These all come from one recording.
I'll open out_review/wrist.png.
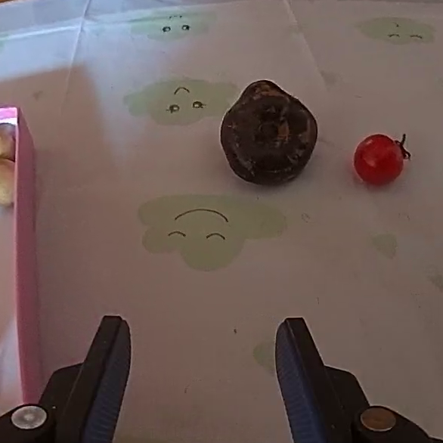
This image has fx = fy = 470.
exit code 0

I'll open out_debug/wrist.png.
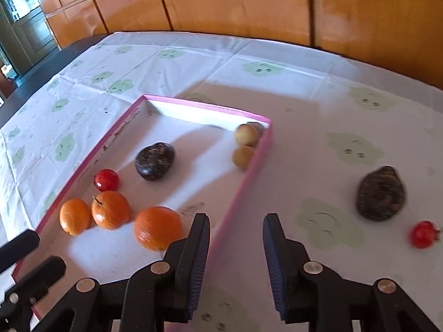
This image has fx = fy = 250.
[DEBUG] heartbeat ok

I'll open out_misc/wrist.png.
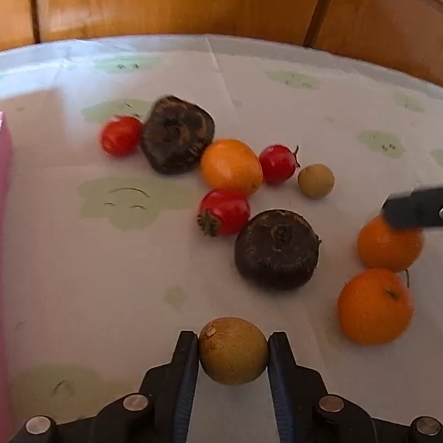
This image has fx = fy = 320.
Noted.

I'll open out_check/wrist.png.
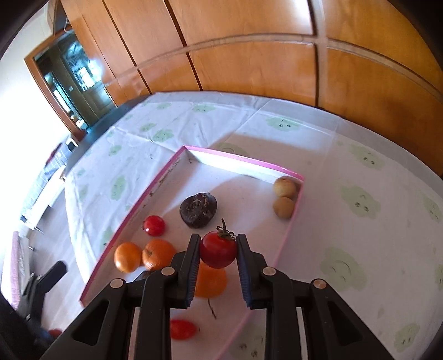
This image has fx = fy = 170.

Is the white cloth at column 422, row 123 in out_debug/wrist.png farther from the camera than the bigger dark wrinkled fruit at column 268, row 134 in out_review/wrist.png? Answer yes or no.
Yes.
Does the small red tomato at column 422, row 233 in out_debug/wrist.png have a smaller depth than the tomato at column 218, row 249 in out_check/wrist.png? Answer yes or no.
No.
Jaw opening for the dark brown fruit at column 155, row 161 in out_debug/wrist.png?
4.6 centimeters.
